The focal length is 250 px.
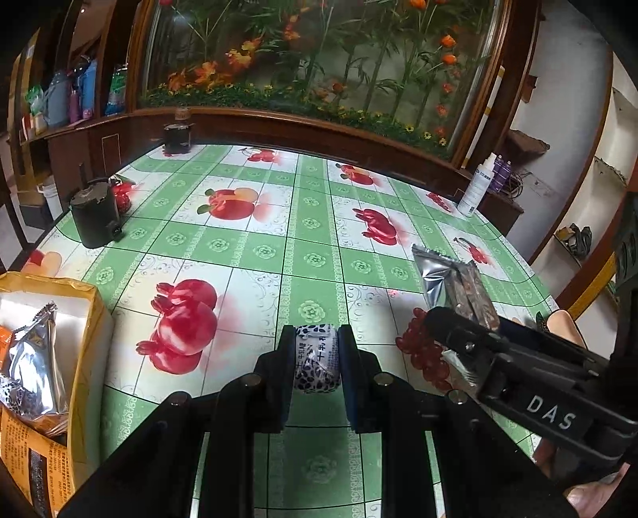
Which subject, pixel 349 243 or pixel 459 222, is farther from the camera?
pixel 459 222

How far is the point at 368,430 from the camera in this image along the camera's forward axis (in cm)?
6.4

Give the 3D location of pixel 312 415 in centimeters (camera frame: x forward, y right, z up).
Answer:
(14.3, -0.3, -9.9)

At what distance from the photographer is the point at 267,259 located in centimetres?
24.1

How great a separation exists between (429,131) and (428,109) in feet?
0.421

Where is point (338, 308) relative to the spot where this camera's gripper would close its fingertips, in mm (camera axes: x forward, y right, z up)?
(88, 19, -2)

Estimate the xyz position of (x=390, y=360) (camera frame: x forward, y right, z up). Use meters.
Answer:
(0.189, 0.061, -0.077)

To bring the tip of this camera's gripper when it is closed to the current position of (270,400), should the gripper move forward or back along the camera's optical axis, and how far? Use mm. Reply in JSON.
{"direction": "back", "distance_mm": 59}

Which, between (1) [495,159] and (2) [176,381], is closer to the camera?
(2) [176,381]

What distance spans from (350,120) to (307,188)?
3.002ft

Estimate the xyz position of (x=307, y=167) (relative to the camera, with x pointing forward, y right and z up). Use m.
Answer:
(0.451, -0.019, 0.196)

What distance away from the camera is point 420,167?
3.827 feet

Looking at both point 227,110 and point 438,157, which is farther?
point 438,157

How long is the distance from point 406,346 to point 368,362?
0.132 m

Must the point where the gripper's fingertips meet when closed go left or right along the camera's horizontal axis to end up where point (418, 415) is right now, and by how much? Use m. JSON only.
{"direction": "right", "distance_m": 0.030}

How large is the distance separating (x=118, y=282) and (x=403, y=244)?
1.141 feet

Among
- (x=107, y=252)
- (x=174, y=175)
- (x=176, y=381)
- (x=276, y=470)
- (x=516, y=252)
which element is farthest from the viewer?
(x=516, y=252)

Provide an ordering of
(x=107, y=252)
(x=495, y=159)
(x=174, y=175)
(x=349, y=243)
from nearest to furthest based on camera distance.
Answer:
(x=107, y=252)
(x=349, y=243)
(x=174, y=175)
(x=495, y=159)

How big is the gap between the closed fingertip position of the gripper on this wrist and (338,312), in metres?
0.086

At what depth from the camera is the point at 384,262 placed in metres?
0.286

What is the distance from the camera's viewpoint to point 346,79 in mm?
929

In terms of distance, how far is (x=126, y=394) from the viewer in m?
0.112

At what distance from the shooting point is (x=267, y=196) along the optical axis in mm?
335

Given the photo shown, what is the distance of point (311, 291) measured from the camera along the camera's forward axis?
0.740 feet

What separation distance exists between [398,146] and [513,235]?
1.076m

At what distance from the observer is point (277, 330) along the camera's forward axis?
7.37 inches

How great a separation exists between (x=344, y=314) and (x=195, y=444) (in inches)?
6.75
